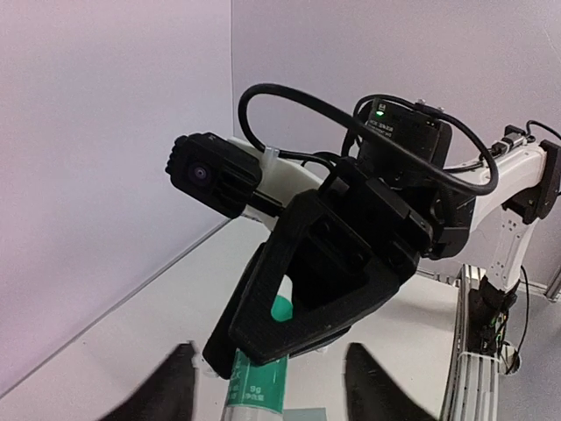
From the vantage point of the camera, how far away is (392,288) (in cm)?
12.3

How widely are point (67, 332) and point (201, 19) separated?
808 mm

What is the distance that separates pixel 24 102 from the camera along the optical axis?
35.5cm

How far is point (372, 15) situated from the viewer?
1.847 ft

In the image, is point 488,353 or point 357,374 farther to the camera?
point 488,353

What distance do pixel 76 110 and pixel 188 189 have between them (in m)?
0.447

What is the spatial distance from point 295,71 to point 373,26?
0.762 ft

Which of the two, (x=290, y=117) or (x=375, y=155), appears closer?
(x=375, y=155)

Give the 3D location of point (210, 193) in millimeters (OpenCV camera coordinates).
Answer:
(-36, -7, 173)

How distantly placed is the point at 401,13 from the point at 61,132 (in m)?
0.739

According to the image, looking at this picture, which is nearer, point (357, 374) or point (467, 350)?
point (357, 374)

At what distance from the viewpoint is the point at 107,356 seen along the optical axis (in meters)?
0.490

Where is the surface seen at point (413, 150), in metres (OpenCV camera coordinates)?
(0.096, -0.037, 0.186)

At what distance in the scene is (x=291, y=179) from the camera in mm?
177

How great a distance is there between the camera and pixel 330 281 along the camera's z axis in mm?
135

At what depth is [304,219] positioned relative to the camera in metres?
0.132

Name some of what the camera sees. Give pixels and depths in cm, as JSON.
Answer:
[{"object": "glue stick", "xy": [260, 388], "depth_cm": 8.2}]

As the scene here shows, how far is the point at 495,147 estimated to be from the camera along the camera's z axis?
0.320 meters
